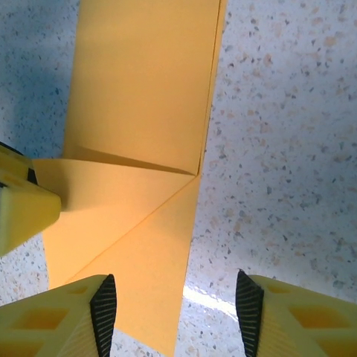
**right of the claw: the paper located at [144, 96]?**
No.

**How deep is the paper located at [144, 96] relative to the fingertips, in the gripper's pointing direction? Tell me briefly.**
9.5 cm in the pointing direction.

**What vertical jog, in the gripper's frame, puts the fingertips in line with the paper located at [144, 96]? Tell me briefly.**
Estimate: 4.3 cm up.

